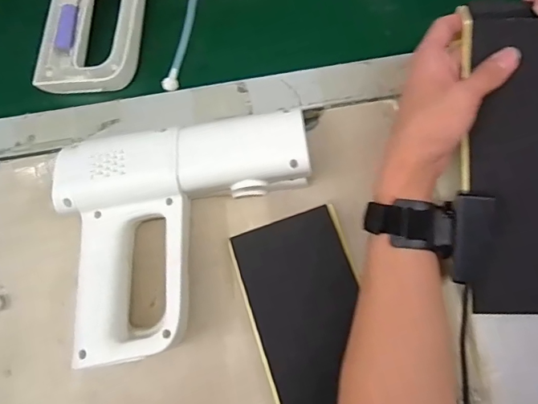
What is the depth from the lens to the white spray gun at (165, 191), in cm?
38.3
